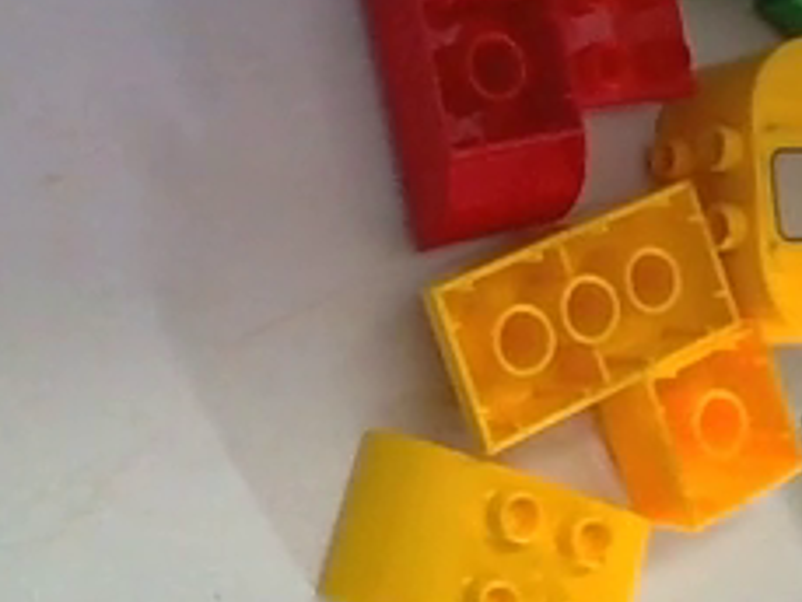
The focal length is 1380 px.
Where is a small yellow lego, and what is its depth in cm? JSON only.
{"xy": [460, 547], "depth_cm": 24.5}
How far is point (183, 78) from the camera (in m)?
0.256
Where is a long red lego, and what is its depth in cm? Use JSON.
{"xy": [485, 120], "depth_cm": 26.2}
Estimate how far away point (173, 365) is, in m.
0.246
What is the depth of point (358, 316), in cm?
26.4
